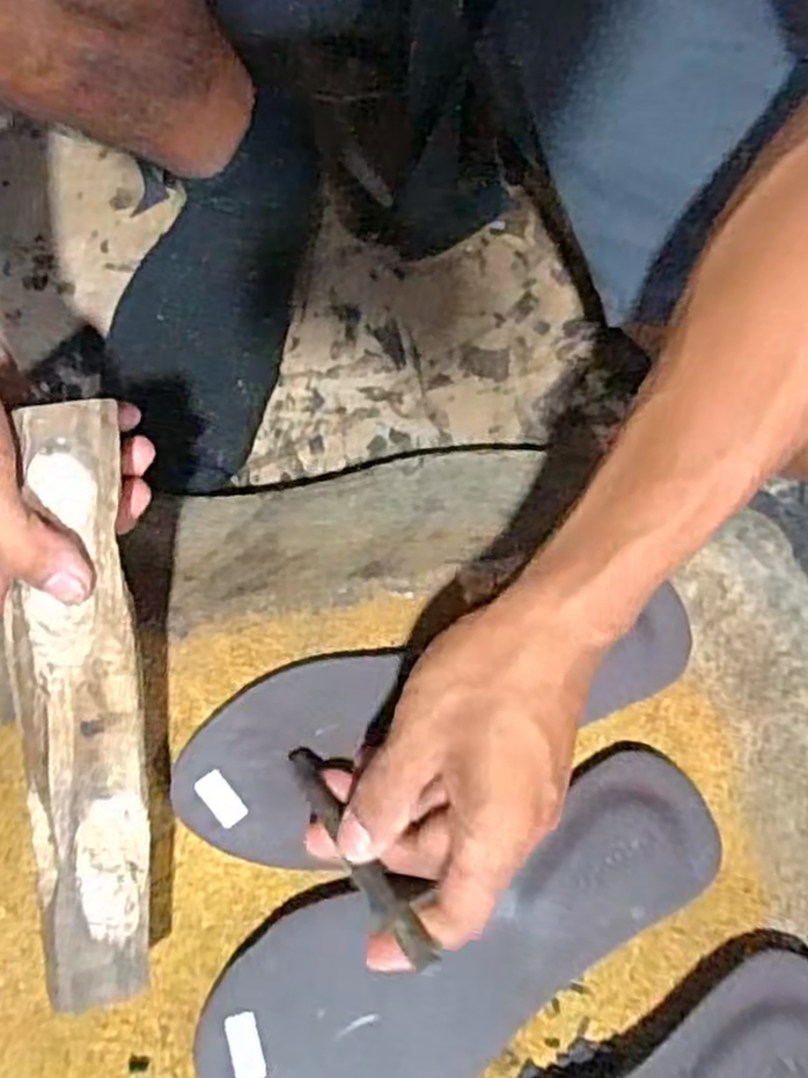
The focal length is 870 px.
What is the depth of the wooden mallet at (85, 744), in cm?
35.2
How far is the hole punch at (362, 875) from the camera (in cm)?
35.6
